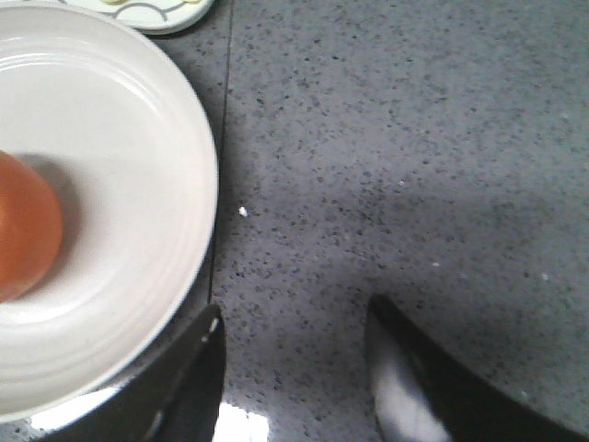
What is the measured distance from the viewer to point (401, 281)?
228mm

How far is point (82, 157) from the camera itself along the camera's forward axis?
0.242m

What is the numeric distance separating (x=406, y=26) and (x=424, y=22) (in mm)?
11

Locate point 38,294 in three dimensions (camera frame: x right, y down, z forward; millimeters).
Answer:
(-125, 41, 225)

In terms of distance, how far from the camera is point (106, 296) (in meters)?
0.223

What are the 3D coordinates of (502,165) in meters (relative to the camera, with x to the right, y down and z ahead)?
(0.112, -0.024, 0.244)

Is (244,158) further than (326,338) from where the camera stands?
Yes

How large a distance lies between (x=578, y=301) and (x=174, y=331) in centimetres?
19.9

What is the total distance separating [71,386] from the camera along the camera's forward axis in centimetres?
19.4

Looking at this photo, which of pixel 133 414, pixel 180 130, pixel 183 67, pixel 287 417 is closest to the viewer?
pixel 133 414

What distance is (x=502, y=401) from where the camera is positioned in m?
0.069

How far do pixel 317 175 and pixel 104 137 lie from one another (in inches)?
4.58

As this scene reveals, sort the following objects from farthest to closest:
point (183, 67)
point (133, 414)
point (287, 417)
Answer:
point (183, 67)
point (287, 417)
point (133, 414)

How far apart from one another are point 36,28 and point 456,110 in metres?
0.233

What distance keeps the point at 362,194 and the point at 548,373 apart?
4.81 inches

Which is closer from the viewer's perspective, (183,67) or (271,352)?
(271,352)

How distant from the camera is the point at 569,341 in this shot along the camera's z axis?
0.722 ft

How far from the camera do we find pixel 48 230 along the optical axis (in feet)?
0.660

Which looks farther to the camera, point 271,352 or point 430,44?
point 430,44

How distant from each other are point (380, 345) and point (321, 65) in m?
0.197

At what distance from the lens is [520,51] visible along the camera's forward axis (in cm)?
26.2

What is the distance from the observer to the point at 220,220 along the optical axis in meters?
0.236

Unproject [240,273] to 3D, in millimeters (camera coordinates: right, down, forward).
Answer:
(-26, 32, 229)
